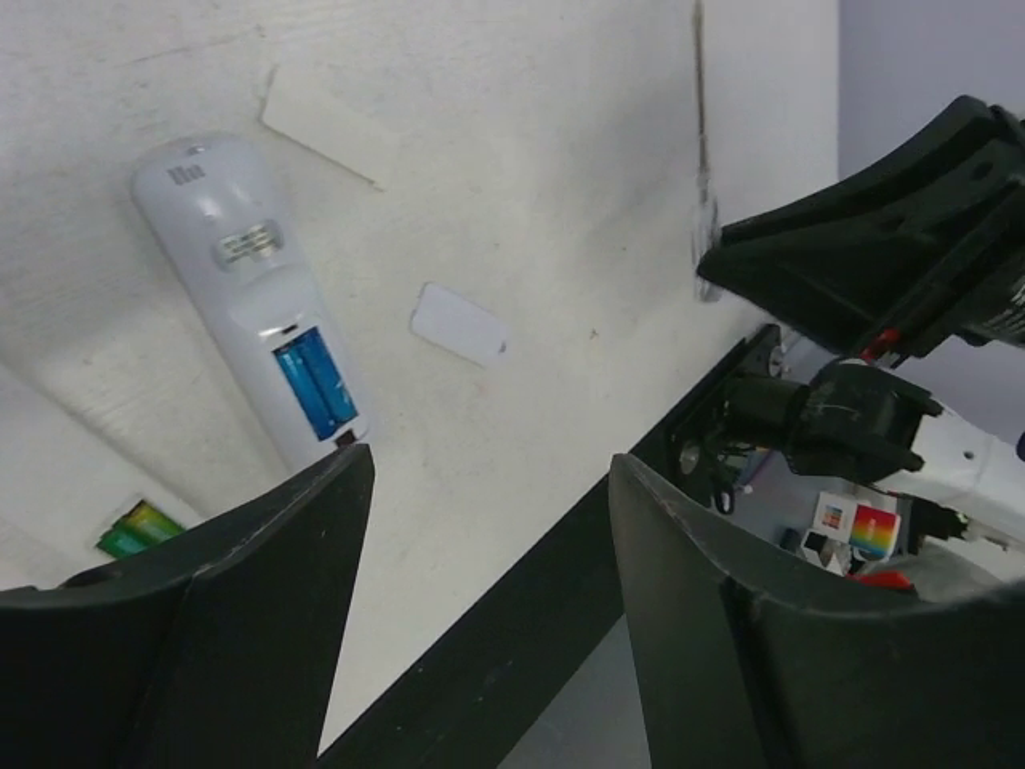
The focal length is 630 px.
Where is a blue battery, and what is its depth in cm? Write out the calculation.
Pixel: (305, 359)
Edge pixels: (294, 339), (339, 428)
Size in the image = √((339 − 294)² + (428 − 339)²) = 100 px
True size ≈ 4.3 cm
Depth = focal length × true size / size in the image = 630 × 4.3 / 100 = 27.1 cm
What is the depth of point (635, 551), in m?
0.12
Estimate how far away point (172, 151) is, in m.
0.22
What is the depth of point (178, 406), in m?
0.24
